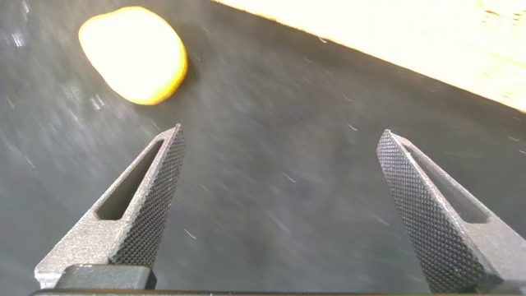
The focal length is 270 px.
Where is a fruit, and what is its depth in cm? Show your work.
Pixel: (134, 54)
Endpoints: (103, 78), (169, 25)
Span in pixels = sqrt((169 - 103)**2 + (78 - 25)**2) = 85 px
Actual span ~ 7.3 cm
Depth = focal length * actual span / span in pixels = 270 * 7.3 / 85 = 23.2 cm
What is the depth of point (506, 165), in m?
0.246
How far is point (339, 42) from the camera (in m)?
0.255
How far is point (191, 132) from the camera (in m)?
0.253
